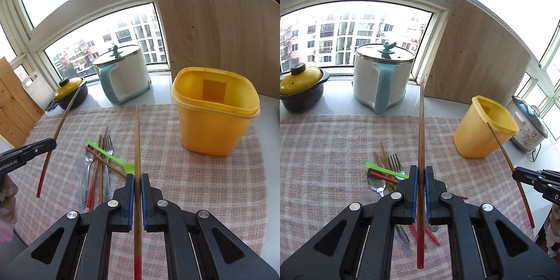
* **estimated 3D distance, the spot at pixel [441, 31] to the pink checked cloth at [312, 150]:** 49.7 cm.
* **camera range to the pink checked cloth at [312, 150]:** 21.8 cm.
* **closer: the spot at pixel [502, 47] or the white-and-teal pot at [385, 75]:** The white-and-teal pot at [385, 75].
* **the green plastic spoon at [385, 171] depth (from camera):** 24.2 cm.
